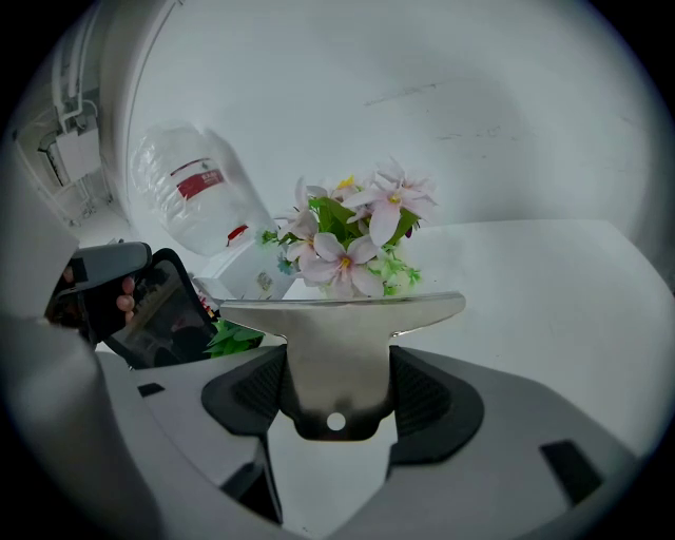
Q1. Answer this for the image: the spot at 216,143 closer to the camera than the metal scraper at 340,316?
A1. no

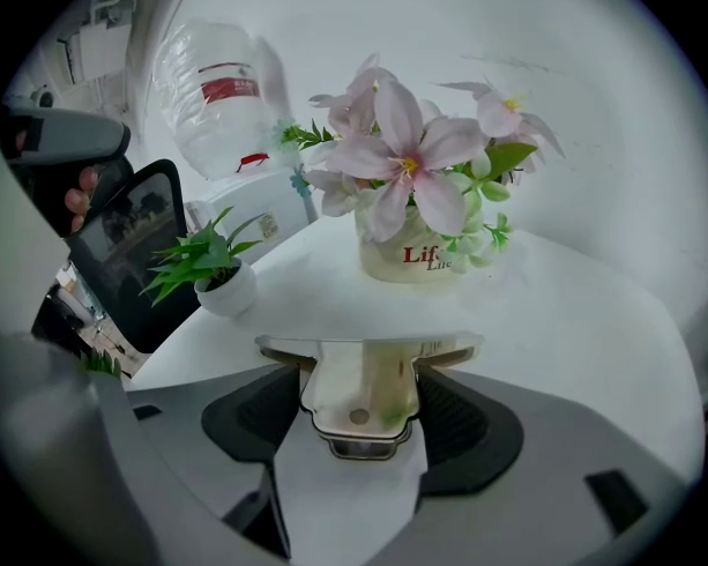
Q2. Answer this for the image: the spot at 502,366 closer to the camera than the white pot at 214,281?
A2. yes

